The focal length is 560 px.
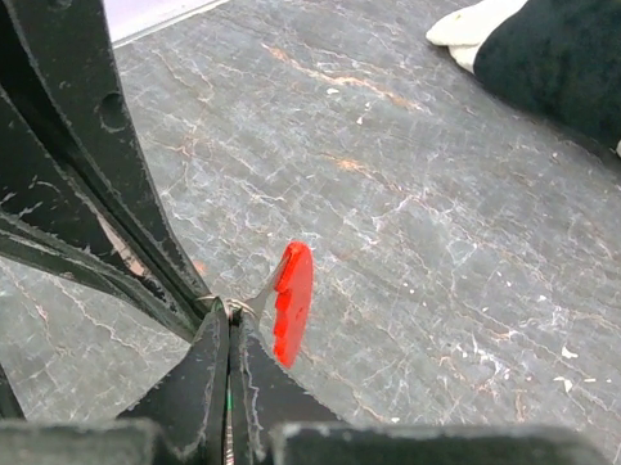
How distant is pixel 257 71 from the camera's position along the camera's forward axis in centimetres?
57.3

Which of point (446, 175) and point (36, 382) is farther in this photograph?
point (446, 175)

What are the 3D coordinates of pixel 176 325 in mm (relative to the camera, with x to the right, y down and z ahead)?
(-40, 28, 160)

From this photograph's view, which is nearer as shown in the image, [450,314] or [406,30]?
[450,314]

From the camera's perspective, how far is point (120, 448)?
3.1 cm

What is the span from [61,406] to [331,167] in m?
0.299

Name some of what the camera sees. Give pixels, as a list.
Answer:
- red tag (291, 301)

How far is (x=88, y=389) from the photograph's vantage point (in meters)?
0.371

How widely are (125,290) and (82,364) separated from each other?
0.854 feet

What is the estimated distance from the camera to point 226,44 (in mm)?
593

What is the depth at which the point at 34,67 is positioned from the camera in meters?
0.099

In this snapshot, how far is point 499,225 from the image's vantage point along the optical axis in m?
0.489

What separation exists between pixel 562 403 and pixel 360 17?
1.447ft

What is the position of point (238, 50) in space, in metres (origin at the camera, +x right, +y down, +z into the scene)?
(-0.077, -0.191, 0.589)

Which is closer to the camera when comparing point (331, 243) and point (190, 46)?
point (331, 243)

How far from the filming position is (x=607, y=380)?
16.47 inches

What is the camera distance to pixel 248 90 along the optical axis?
21.87 inches

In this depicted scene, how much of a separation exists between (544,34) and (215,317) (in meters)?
0.450
